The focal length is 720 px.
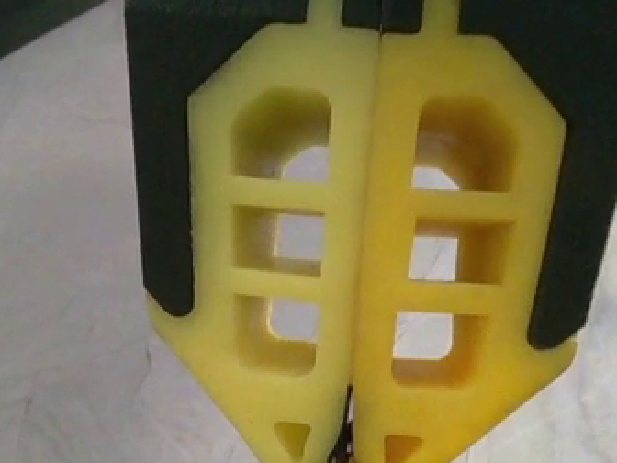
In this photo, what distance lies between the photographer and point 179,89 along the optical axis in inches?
2.99

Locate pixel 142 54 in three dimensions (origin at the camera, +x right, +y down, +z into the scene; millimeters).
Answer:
(-17, -18, 75)

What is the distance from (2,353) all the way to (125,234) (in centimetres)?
8.6

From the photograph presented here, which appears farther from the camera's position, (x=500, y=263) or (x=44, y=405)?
(x=44, y=405)

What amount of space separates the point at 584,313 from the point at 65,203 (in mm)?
344

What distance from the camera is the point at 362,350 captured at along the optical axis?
8.4 centimetres

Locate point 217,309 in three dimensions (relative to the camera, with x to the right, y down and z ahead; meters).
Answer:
(-0.011, 0.009, 0.084)

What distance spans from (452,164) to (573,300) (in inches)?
0.81

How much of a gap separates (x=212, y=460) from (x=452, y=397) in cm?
22.1

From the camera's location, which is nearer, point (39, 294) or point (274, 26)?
point (274, 26)

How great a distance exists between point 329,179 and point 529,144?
0.021m

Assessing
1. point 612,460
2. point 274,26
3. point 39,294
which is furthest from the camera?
point 39,294

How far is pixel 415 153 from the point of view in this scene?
0.079 meters

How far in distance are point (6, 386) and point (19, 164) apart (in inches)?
5.75

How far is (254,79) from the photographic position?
7.5cm

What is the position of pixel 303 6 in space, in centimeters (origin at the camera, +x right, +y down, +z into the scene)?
(0.0, -2.2, 7.2)

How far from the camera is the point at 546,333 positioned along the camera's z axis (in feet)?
0.265

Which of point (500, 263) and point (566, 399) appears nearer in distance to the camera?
point (500, 263)

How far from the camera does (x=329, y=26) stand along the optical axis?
7.3 centimetres

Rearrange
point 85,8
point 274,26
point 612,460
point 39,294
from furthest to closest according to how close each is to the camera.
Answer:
point 85,8 → point 39,294 → point 612,460 → point 274,26

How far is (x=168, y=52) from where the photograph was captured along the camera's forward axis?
7.5 centimetres

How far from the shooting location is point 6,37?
1.527 feet

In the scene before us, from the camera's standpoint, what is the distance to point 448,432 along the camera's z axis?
0.283 ft
